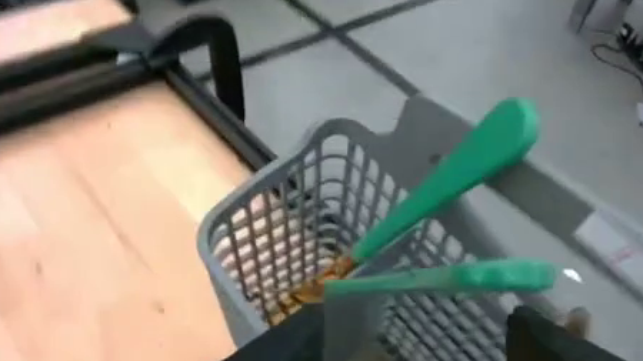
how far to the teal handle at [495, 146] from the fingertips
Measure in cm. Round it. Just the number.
7
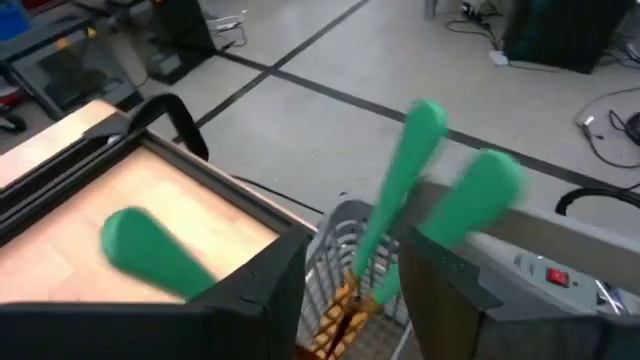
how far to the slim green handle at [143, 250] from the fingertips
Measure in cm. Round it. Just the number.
8
